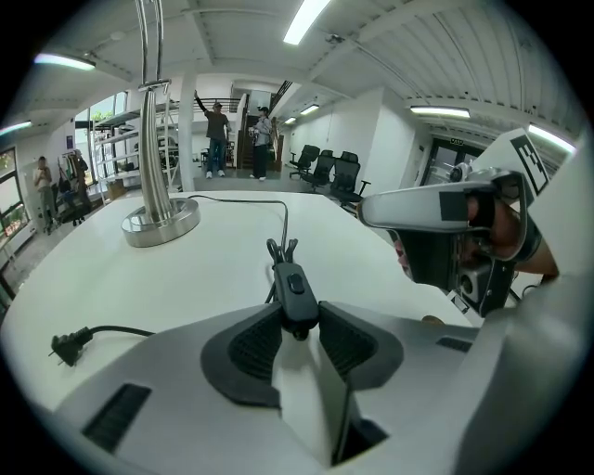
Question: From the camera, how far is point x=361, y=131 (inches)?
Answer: 100.9

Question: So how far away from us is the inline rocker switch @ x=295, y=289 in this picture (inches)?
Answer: 4.0

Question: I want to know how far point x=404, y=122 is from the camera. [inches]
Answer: 89.5

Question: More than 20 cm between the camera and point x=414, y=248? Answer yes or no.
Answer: No

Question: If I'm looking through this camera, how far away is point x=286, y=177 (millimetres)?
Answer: 4185

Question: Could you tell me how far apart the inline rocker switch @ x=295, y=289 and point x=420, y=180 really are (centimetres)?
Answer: 531.4

